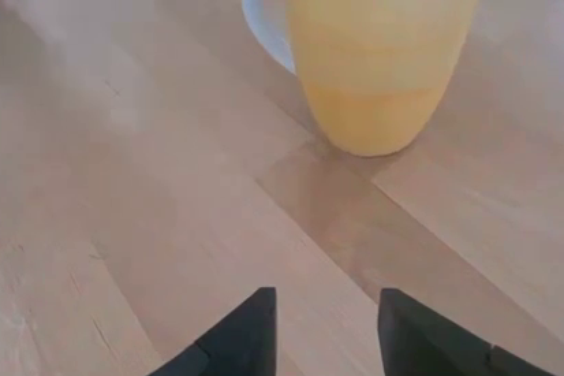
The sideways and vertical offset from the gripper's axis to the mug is 23 mm right and 67 mm up.
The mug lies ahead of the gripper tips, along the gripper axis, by 103 mm.
